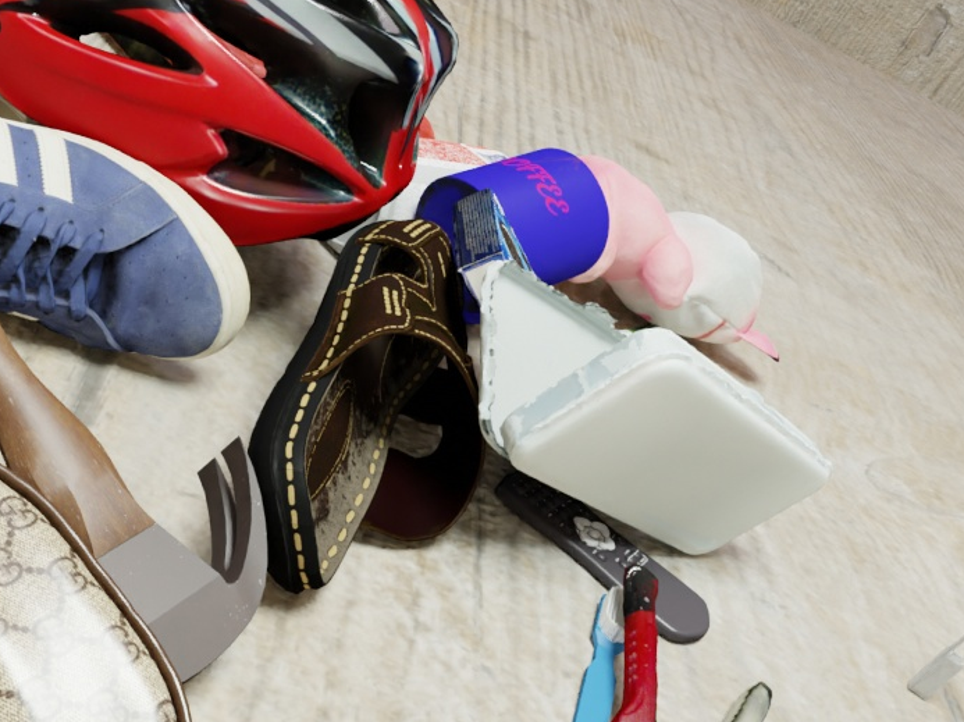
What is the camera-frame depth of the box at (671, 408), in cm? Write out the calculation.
Opposite edges: (471, 286), (831, 471)
True size across the view ≈ 20.0 cm
Size in pixels = sqrt((831 - 471)^2 + (471 - 286)^2) = 405 px
Focal length ≈ 1280 px
Distance = focal length * true size / size in pixels = 1280 * 20.0 / 405 = 63.2 cm
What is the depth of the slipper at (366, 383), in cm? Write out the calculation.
Opposite edges: (383, 220), (383, 541)
True size across the view ≈ 14.7 cm
Size in pixels = 541 - 220 = 321 px
Distance = focal length * true size / size in pixels = 1280 * 14.7 / 321 = 58.6 cm
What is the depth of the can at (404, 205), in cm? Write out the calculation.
Opposite edges: (327, 247), (480, 147)
True size across the view ≈ 11.6 cm
Size in pixels = sqrt((480 - 327)^2 + (247 - 147)^2) = 183 px
Distance = focal length * true size / size in pixels = 1280 * 11.6 / 183 = 81.1 cm
